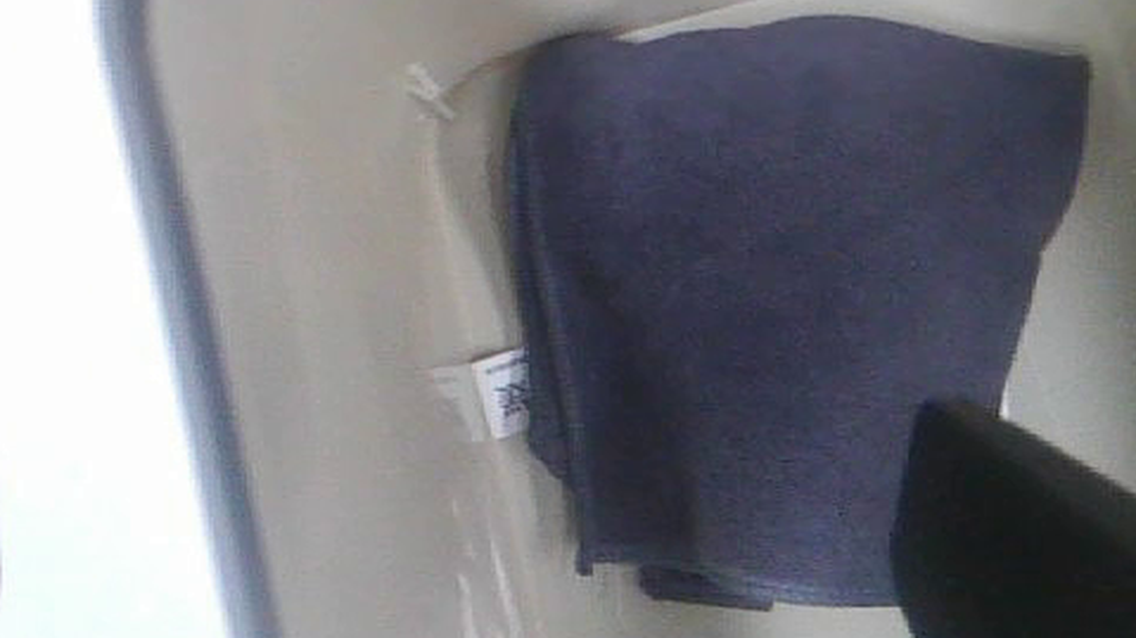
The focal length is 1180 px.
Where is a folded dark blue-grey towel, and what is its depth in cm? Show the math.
Position in the image: (790, 292)
Edges: (520, 311), (1028, 311)
Apparent size = 1028 - 520 = 508 px
Actual size ~ 14.2 cm
Distance from the camera = focal length * actual size / apparent size = 1180 * 14.2 / 508 = 33.0 cm
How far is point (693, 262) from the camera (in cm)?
34.0
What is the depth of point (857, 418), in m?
0.327
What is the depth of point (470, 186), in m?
0.370
